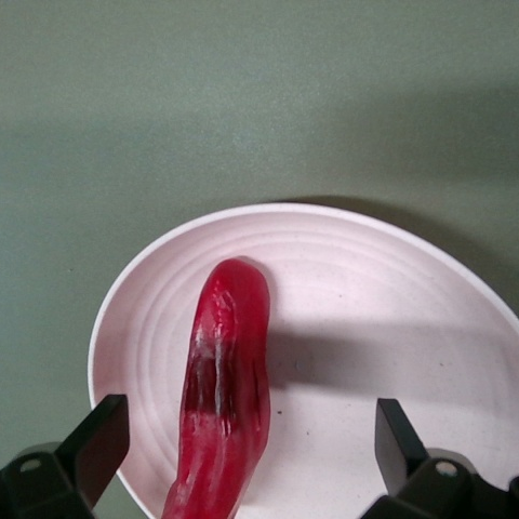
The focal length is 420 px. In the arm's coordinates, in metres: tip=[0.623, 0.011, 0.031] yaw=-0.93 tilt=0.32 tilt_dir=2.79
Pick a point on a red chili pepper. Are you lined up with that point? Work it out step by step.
Red chili pepper: pixel (226, 404)
Spot straight below the gripper: (256, 416)
Gap right in the image ≈ -0.009 m
Gap up in the image ≈ 0.008 m
Image right, in the arm's axes = (cos(yaw), sin(yaw)) = (cos(-0.93), sin(-0.93)) = (0.598, -0.802)
Image up, in the arm's axes = (-sin(yaw), cos(yaw)) = (0.802, 0.598)
Move = gap right × image right + gap up × image up = -0.009 × (0.598, -0.802) + 0.008 × (0.802, 0.598) = (0.001, 0.012) m
Target = tip + move = (0.623, 0.011) + (0.001, 0.012) = (0.624, 0.023) m
Length of the move = √(0.001² + 0.012²) = 0.012 m
Lined up (within 0.02 m)? 0.012 < 0.02, so yes
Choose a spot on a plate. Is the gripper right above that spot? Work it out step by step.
Plate: pixel (380, 316)
Spot straight below the gripper: (256, 416)
Gap right in the image ≈ 0.046 m
Gap up in the image ≈ 0.037 m
Image right, in the arm's axes = (cos(yaw), sin(yaw)) = (cos(-0.93), sin(-0.93)) = (0.598, -0.802)
Image up, in the arm's axes = (-sin(yaw), cos(yaw)) = (0.802, 0.598)
Move = gap right × image right + gap up × image up = 0.046 × (0.598, -0.802) + 0.037 × (0.802, 0.598) = (0.057, -0.015) m
Target = tip + move = (0.623, 0.011) + (0.057, -0.015) = (0.680, -0.004) m
Length of the move = √(0.057² + (-0.015)²) = 0.059 m
Lined up (within 0.02 m)? 0.059 ≥ 0.02, so no
